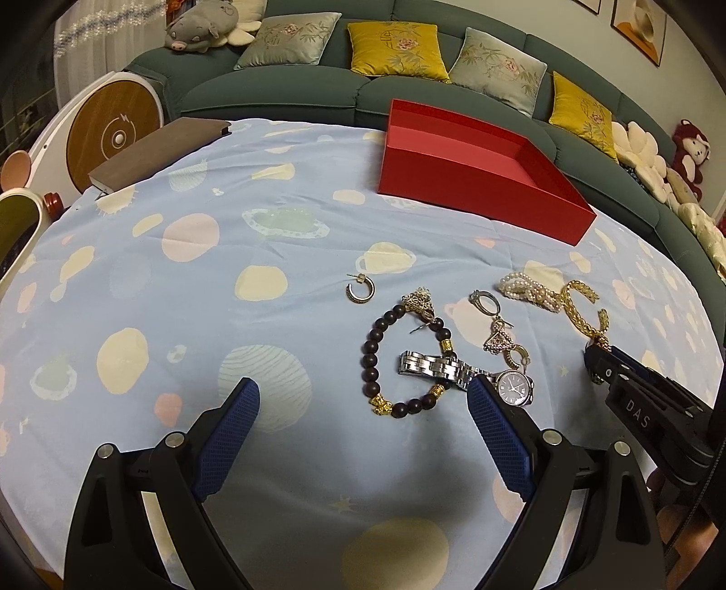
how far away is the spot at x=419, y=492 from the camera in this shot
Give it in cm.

11.1 cm.

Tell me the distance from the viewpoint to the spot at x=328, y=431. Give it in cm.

12.5 cm.

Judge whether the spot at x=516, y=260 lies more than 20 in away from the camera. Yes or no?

No.

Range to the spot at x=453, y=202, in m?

0.245 m.

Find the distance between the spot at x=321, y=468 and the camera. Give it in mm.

113 mm.

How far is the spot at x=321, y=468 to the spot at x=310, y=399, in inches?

1.4 in.

